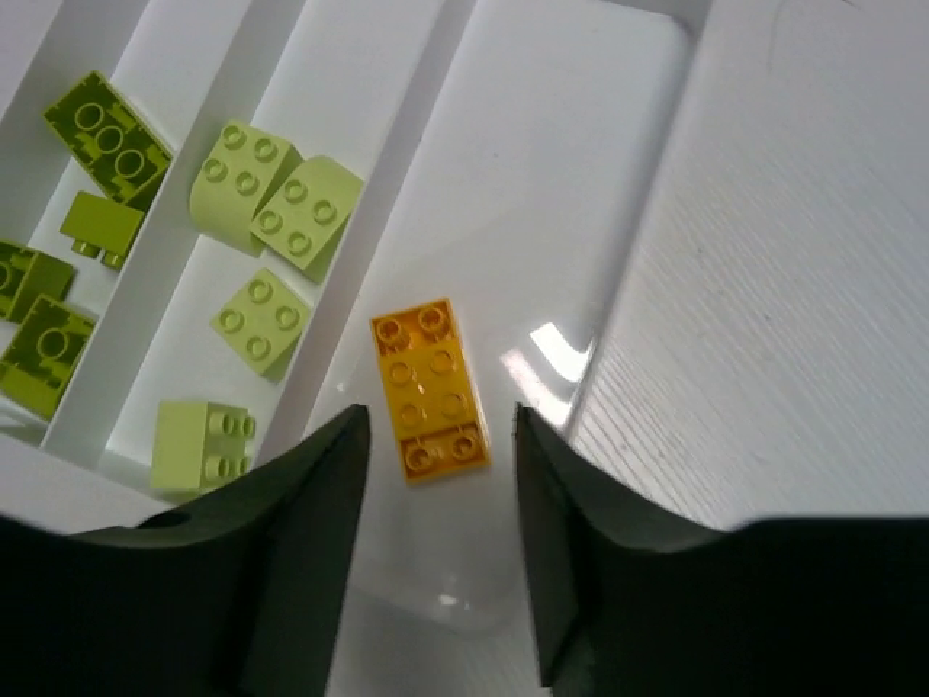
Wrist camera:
If this photo were printed mirror-reversed across a two-page spread, which page would the lime brick at (301, 224) be on, left or right?
right
Which side of the lime green lego at (250, 160) do I nudge, left or right, so it ends up closer to the middle of the image?
left
Measuring horizontal pixel position from the image's left edge, is the lime green lego at (250, 160) nearer to that edge than the orange lego at (424, 371)?
yes
If the photo were rotated a quarter turn clockwise, would the lime brick at (301, 224) end up nearer the bottom or top?
top
